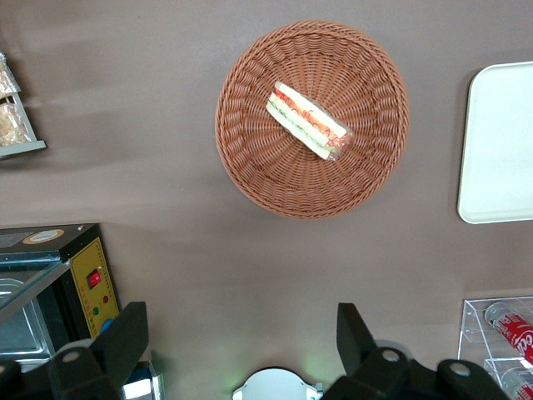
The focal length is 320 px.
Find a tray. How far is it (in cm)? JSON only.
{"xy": [500, 142], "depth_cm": 54.2}
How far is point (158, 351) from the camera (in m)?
0.699
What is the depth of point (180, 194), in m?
0.587
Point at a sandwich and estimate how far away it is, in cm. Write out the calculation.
Position in the image: (306, 122)
Edge pixels: (294, 136), (317, 105)
Size in pixels = sqrt((317 - 294)^2 + (136 - 105)^2) = 39 px
Real size: about 5.2 cm
Distance = focal length * real size / size in pixels = 320 * 5.2 / 39 = 42.7 cm
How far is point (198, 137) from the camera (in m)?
0.555
